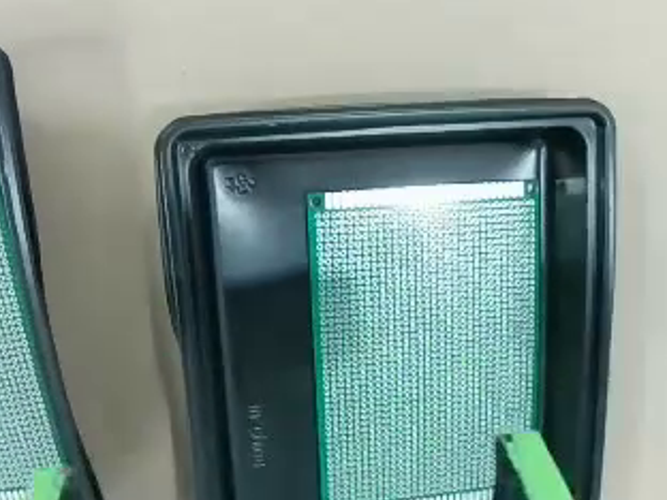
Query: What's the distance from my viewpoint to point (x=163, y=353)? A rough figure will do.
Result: 10 in
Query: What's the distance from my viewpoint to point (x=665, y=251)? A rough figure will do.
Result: 11 in
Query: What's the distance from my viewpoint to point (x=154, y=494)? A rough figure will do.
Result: 10 in
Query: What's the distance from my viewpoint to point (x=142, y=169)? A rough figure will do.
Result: 9 in
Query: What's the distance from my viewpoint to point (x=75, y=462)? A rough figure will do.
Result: 9 in
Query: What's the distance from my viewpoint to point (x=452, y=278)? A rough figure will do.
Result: 10 in
